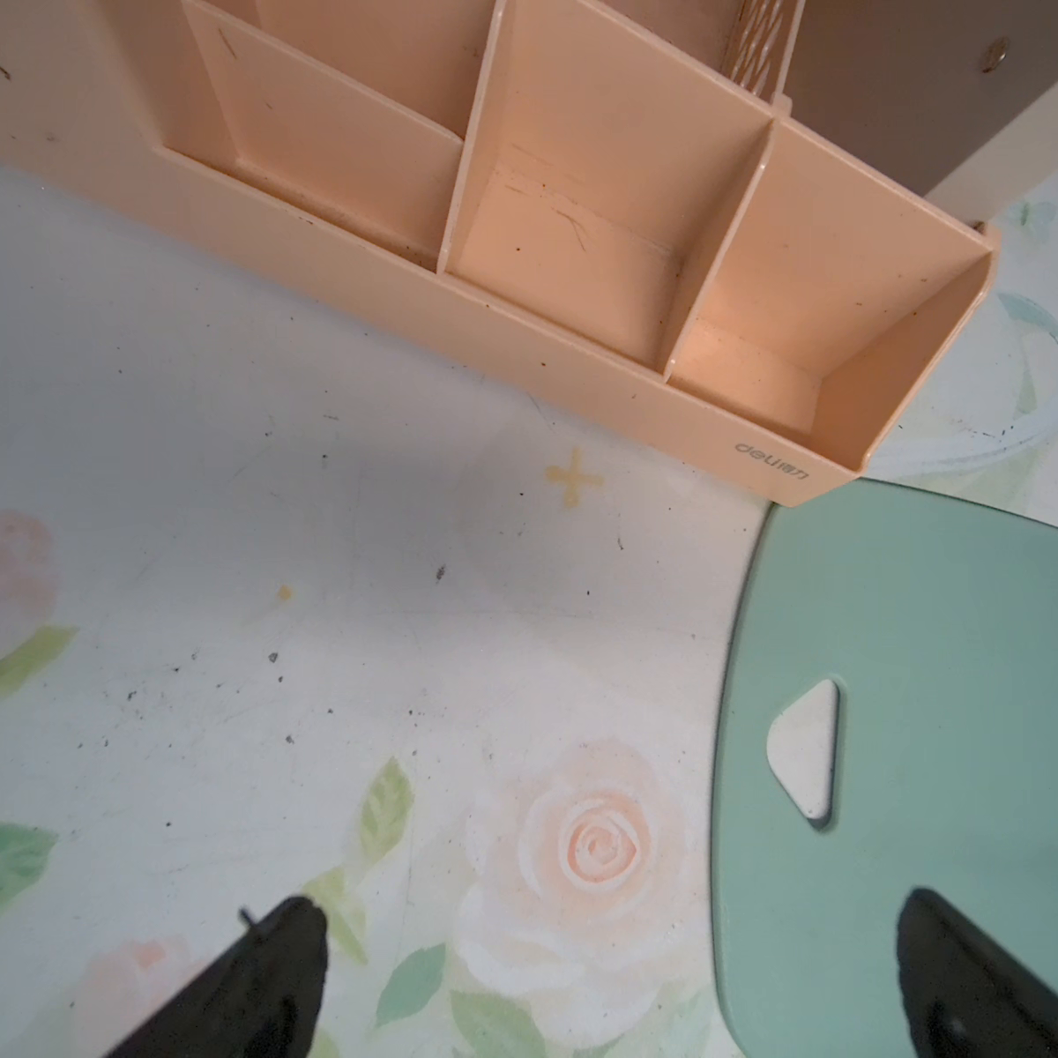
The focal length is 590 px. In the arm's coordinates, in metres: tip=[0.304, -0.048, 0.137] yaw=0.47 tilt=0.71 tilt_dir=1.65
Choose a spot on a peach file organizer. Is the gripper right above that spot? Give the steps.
Peach file organizer: at (513, 178)
Spot straight below the gripper: (505, 764)
Error right in the picture ≈ -0.008 m
Error up in the picture ≈ 0.192 m
Picture right, in the arm's axes = (cos(yaw), sin(yaw)) = (cos(0.47), sin(0.47)) = (0.892, 0.453)
Picture up, in the arm's axes = (-sin(yaw), cos(yaw)) = (-0.453, 0.892)
Move = error right * picture right + error up * picture up = -0.008 * (0.892, 0.453) + 0.192 * (-0.453, 0.892) = (-0.094, 0.168) m
Goal = tip + move = (0.304, -0.048) + (-0.094, 0.168) = (0.210, 0.120) m
Distance to move = sqrt((-0.094)^2 + 0.168^2) = 0.193 m
Lined up (within 0.02 m)? 0.193 >= 0.02, so no
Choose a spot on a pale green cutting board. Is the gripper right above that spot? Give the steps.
Pale green cutting board: at (1030, 663)
Spot straight below the gripper: (505, 764)
Error right in the picture ≈ 0.258 m
Error up in the picture ≈ 0.033 m
Picture right, in the arm's axes = (cos(yaw), sin(yaw)) = (cos(0.47), sin(0.47)) = (0.892, 0.453)
Picture up, in the arm's axes = (-sin(yaw), cos(yaw)) = (-0.453, 0.892)
Move = error right * picture right + error up * picture up = 0.258 * (0.892, 0.453) + 0.033 * (-0.453, 0.892) = (0.215, 0.146) m
Goal = tip + move = (0.304, -0.048) + (0.215, 0.146) = (0.519, 0.098) m
Distance to move = sqrt(0.215^2 + 0.146^2) = 0.260 m
Lined up (within 0.02 m)? 0.260 >= 0.02, so no
